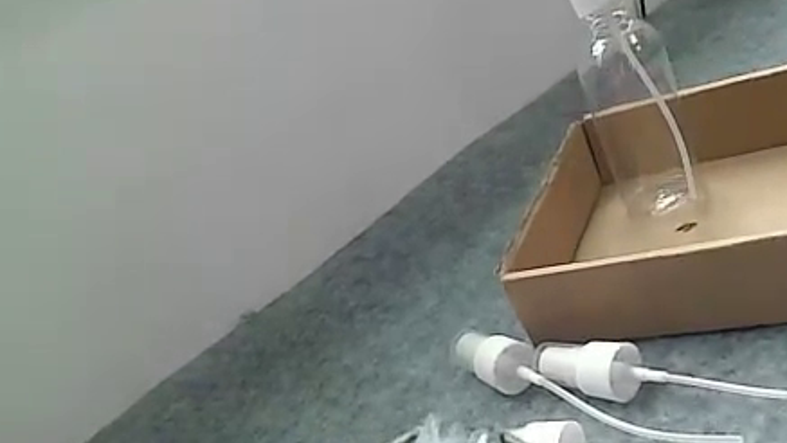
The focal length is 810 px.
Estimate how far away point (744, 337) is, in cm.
32.1
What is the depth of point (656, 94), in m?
0.383
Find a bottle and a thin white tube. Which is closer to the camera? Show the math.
Bottle: pixel (638, 141), depth ≈ 39.8 cm
Thin white tube: pixel (530, 375), depth ≈ 33.5 cm
Compare the depths: 33.5 < 39.8
Answer: thin white tube
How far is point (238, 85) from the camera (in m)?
0.494
